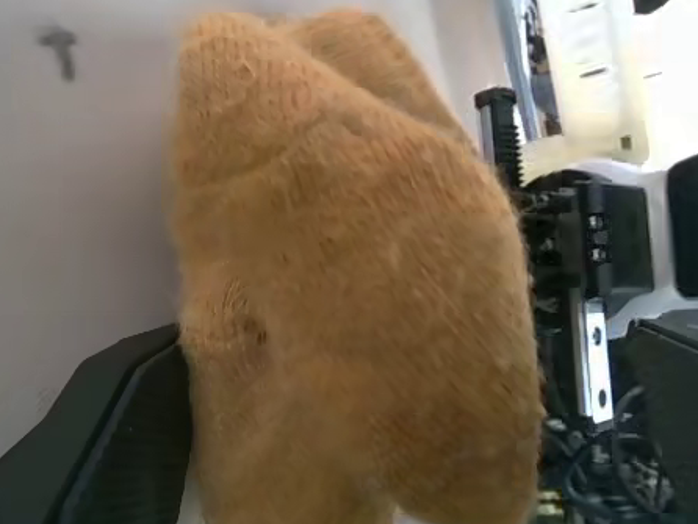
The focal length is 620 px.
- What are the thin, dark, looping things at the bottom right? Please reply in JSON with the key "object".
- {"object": "cables"}
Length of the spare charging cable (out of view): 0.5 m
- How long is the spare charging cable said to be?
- 0.5 m
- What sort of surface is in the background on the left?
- It's a plain, pale greyish-white surface with a small dark mark on it.
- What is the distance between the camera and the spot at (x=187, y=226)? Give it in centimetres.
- about 8.9 cm
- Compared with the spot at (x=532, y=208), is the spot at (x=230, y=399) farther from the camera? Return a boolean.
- false
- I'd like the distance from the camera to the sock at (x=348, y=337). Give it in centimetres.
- about 7.4 cm
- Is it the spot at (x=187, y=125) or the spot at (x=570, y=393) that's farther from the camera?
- the spot at (x=570, y=393)
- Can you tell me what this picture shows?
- A fuzzy orange-brown knitted item, possibly a sock, fills the middle of the view above a pale surface, with black mechanical parts and cables to the right.
